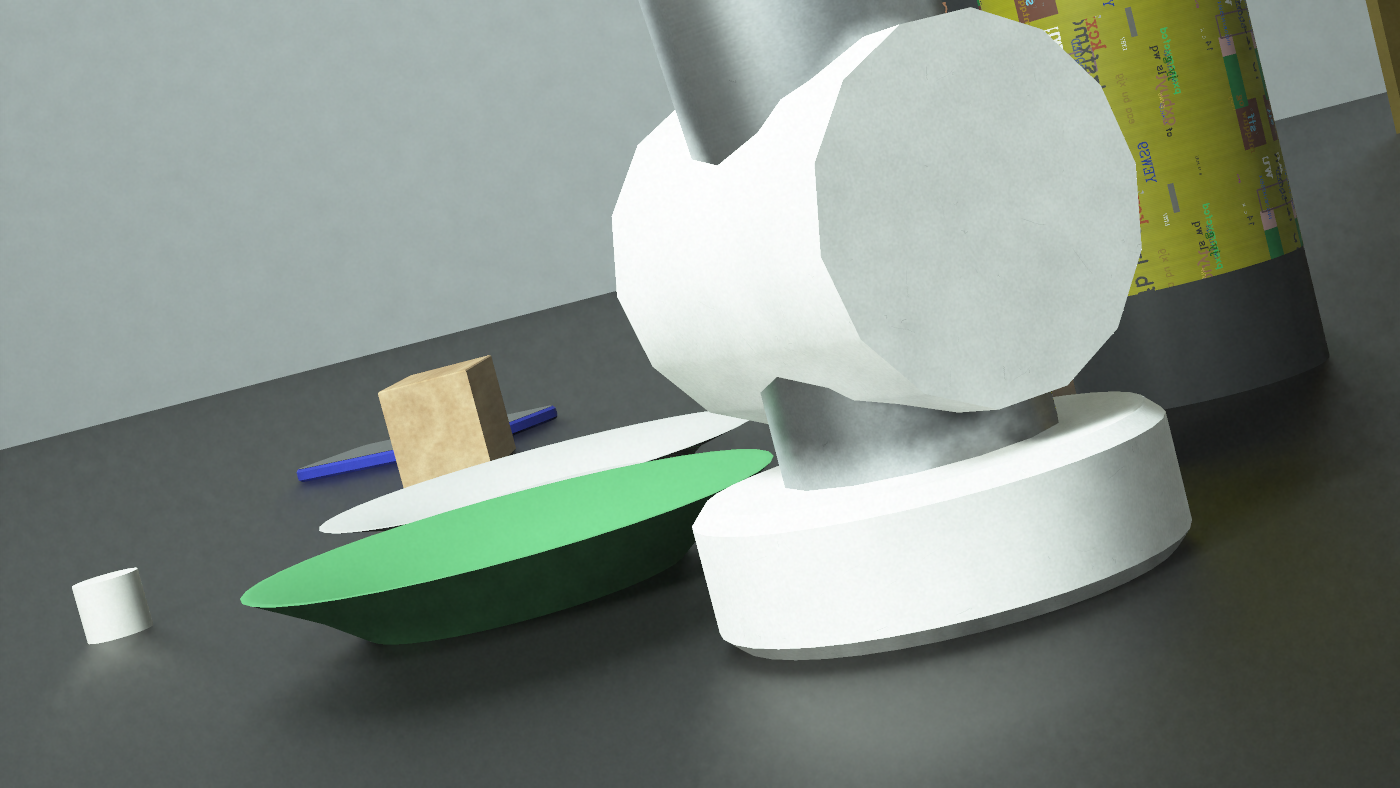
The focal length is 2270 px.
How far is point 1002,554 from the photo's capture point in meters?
0.50

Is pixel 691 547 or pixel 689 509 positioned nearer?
pixel 689 509

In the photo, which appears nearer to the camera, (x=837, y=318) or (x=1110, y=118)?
(x=837, y=318)

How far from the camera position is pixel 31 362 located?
3.59m

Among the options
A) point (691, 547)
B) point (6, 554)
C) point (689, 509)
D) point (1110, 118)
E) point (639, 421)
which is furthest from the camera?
point (6, 554)

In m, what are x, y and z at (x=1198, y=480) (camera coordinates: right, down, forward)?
(0.135, 0.024, 0.617)

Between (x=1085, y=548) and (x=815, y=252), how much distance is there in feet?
0.29

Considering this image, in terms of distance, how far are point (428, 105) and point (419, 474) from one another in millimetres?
2420

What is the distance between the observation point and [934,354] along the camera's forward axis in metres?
0.50

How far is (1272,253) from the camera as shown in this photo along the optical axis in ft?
2.50

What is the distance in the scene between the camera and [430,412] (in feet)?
3.77

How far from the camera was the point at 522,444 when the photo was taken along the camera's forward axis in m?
1.27

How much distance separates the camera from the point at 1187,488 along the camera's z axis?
61.0cm

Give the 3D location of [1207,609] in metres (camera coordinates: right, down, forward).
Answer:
(0.105, 0.044, 0.469)

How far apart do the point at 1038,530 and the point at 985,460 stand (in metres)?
0.02

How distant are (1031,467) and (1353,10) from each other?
310.0cm

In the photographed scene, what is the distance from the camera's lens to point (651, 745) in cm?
47.7

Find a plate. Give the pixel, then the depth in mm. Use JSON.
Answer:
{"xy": [504, 540], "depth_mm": 789}
